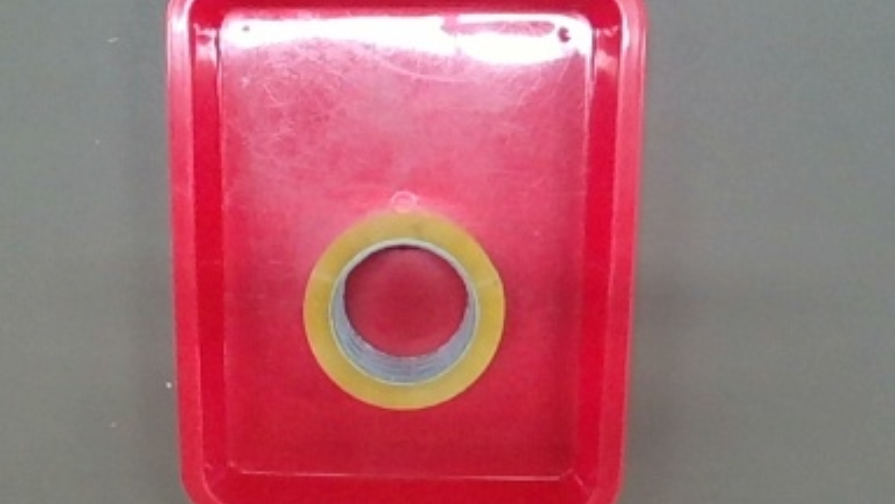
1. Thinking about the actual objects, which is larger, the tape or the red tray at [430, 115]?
The red tray
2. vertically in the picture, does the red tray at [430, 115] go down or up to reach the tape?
Down
